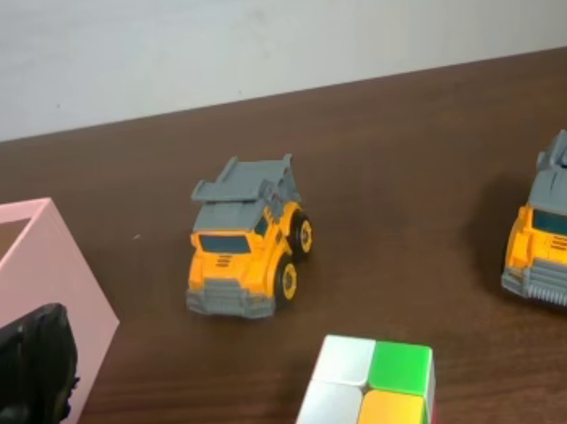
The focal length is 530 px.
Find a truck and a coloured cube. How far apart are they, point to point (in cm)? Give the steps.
Truck: at (251, 230), depth ≈ 30.7 cm
Coloured cube: at (373, 382), depth ≈ 22.1 cm
Gap in the image plane ≈ 8.0 cm
Depth gap = 30.7 - 22.1 = 8.6 cm
Distance = √(gap in the image plane² + depth gap²) = √(8.0² + 8.6²) = 11.7 cm
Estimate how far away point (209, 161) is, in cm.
51.9
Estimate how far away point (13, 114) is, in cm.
63.8
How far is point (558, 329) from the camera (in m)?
0.28
